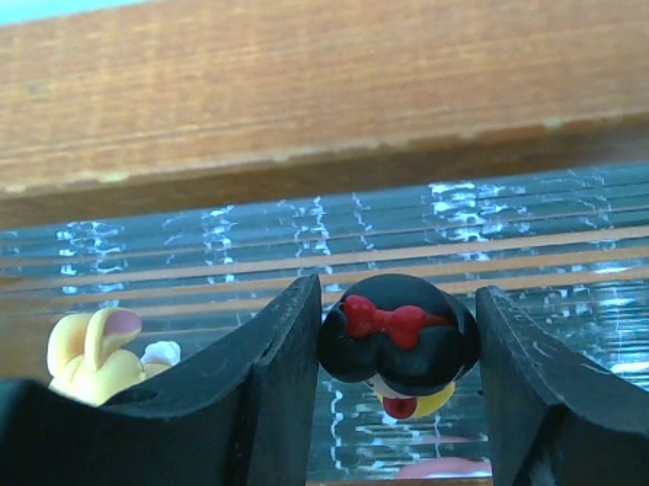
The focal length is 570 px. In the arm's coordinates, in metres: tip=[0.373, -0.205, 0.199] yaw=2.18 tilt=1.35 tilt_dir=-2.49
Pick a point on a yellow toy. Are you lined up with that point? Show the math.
Yellow toy: pixel (89, 357)
Where the gripper would land if it went straight down: (403, 300)
Gap right in the picture ≈ -0.080 m
Gap up in the picture ≈ -0.016 m
Picture right, in the arm's axes = (cos(yaw), sin(yaw)) = (cos(2.18), sin(2.18)) = (-0.572, 0.820)
Picture up, in the arm's axes = (-sin(yaw), cos(yaw)) = (-0.820, -0.572)
Move = gap right × picture right + gap up × picture up = -0.080 × (-0.572, 0.820) + (-0.016) × (-0.820, -0.572) = (0.059, -0.056) m
Goal = tip + move = (0.373, -0.205) + (0.059, -0.056) = (0.432, -0.261) m
Length of the move = √(0.059² + (-0.056)²) = 0.081 m
Lined up (within 0.02 m)? 0.081 ≥ 0.02, so no
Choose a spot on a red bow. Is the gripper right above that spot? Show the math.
Red bow: pixel (408, 323)
Where the gripper would land if it went straight down: (403, 300)
Gap right in the picture ≈ 0.004 m
Gap up in the picture ≈ -0.013 m
Picture right, in the arm's axes = (cos(yaw), sin(yaw)) = (cos(2.18), sin(2.18)) = (-0.572, 0.820)
Picture up, in the arm's axes = (-sin(yaw), cos(yaw)) = (-0.820, -0.572)
Move = gap right × picture right + gap up × picture up = 0.004 × (-0.572, 0.820) + (-0.013) × (-0.820, -0.572) = (0.008, 0.011) m
Goal = tip + move = (0.373, -0.205) + (0.008, 0.011) = (0.381, -0.194) m
Length of the move = √(0.008² + 0.011²) = 0.014 m
Lined up (within 0.02 m)? 0.014 < 0.02, so yes
